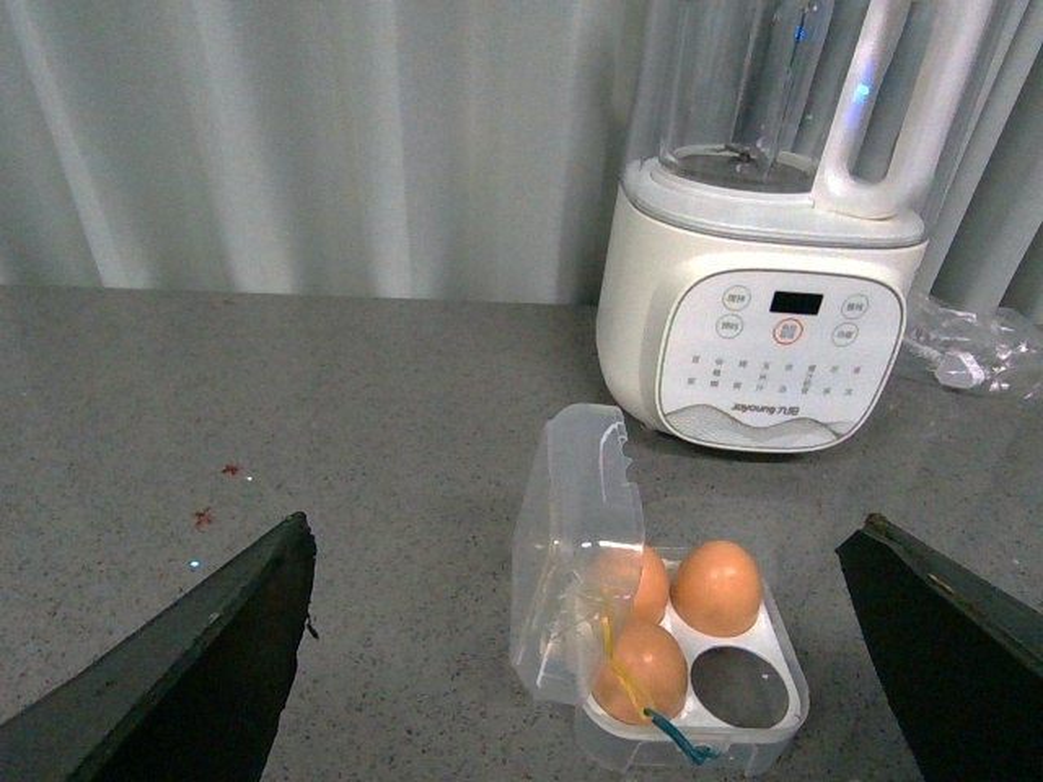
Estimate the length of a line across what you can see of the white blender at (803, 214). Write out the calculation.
Real size ≈ 20.2 cm
Opposite edges: (621, 183), (926, 236)
Size in pixels = sqrt((926 - 621)^2 + (236 - 183)^2) = 310 px
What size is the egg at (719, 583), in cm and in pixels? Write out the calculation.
Real size ≈ 4.6 cm
Opposite edges: (707, 632), (730, 540)
Size in pixels = sqrt((730 - 707)^2 + (632 - 540)^2) = 95 px
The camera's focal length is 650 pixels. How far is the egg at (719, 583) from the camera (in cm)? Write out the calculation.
Distance = focal length * real size / size in pixels = 650 * 4.6 / 95 = 31.5 cm
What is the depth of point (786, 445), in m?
0.460
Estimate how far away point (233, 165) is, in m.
0.621
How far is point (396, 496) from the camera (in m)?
0.432
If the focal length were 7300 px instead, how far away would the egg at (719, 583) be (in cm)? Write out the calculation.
Distance = focal length * real size / size in pixels = 7300 * 4.6 / 95 = 353.5 cm
